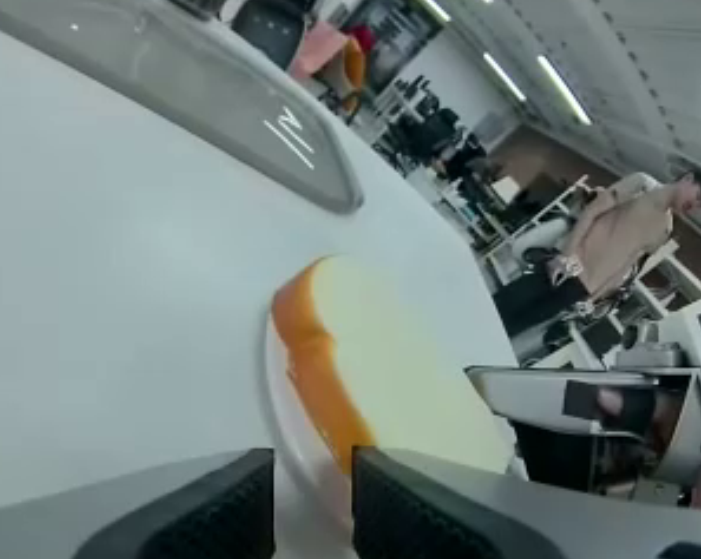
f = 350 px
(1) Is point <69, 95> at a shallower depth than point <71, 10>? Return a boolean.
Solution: True
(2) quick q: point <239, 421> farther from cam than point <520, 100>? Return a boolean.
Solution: False
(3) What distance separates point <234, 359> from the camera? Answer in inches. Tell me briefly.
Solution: I'd estimate 5.1 in.
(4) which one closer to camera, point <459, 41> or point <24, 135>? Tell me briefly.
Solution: Point <24, 135> is nearer the lens.
